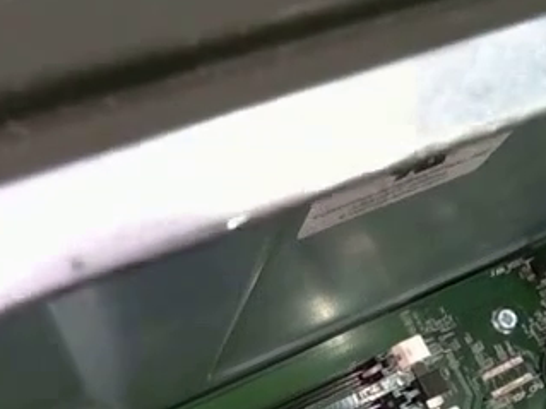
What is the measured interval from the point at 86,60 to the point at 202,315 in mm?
74

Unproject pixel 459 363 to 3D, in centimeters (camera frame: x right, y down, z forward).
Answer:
(5.4, 4.6, 19.5)

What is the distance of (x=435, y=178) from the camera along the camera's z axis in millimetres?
95

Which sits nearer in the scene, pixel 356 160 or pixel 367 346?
pixel 356 160

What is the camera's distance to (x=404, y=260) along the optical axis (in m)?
0.143

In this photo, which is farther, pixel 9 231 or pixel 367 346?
pixel 367 346

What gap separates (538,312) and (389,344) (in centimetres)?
5.2

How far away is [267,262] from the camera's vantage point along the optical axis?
96mm

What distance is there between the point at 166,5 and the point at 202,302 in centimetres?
6.5

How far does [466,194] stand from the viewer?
112 millimetres

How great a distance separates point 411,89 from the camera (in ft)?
0.142

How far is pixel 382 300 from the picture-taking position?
0.181 m

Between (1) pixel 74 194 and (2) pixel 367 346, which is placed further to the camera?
(2) pixel 367 346

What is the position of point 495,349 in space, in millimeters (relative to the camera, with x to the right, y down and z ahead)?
(66, 43, 199)

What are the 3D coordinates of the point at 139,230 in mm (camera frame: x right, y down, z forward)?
(-7, 1, 36)

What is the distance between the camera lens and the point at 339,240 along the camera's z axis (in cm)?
10.2

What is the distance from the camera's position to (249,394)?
0.585 feet

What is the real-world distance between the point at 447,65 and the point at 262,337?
0.112 metres

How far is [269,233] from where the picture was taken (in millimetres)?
84
